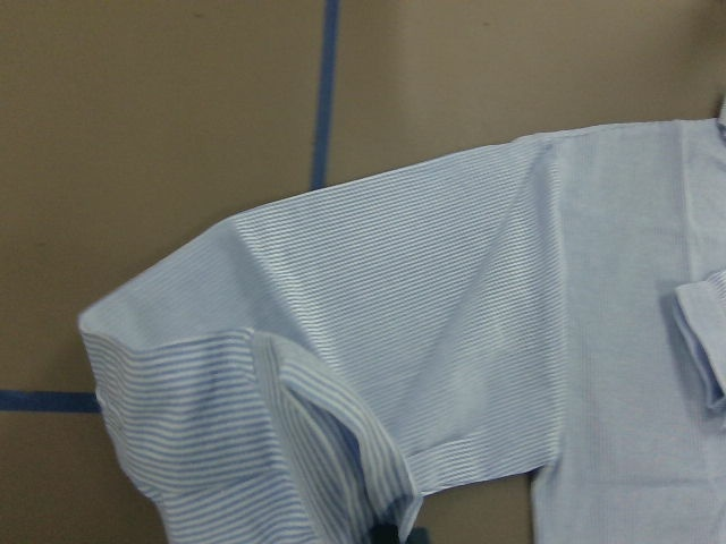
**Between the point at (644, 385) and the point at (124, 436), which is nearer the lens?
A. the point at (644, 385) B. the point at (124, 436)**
B

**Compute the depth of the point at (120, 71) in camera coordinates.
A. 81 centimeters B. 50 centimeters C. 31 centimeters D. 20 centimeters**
C

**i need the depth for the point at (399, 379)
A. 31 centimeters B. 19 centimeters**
A

